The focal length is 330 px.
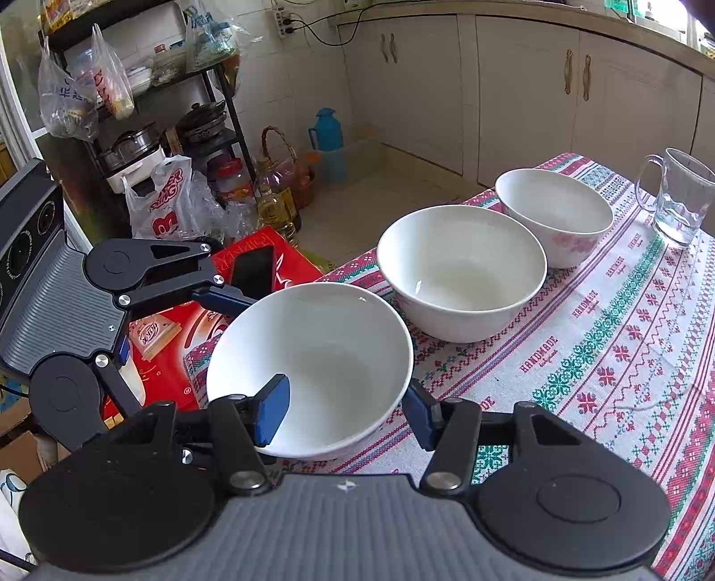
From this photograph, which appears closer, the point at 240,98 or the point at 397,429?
the point at 397,429

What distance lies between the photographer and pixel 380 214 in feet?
4.396

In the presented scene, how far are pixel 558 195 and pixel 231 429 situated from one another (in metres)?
0.327

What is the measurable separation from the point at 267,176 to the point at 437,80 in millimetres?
768

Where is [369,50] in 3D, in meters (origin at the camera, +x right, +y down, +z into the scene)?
(0.111, -1.192, 1.213)

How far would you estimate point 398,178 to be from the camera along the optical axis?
4.983 ft

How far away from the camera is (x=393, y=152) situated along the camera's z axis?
1.525 meters

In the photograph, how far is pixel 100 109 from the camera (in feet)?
2.540

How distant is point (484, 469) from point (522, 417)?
100 millimetres

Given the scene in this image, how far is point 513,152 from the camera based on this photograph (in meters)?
0.967

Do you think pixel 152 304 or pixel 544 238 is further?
pixel 544 238

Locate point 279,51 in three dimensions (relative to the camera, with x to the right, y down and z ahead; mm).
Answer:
(-312, -1208, 1215)

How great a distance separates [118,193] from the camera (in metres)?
0.937

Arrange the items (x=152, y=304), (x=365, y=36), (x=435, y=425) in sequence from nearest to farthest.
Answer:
(x=435, y=425), (x=152, y=304), (x=365, y=36)

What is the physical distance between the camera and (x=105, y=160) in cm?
87.0

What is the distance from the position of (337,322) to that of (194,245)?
10.9 cm

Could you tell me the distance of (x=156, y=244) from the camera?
188mm

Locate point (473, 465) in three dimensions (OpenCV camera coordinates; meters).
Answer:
(0.028, 0.035, 0.063)

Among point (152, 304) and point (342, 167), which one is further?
point (342, 167)

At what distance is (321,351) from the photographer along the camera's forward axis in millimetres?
201

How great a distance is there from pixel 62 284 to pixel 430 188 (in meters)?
1.482

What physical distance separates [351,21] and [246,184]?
947 millimetres

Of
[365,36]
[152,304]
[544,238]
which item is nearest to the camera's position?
[152,304]
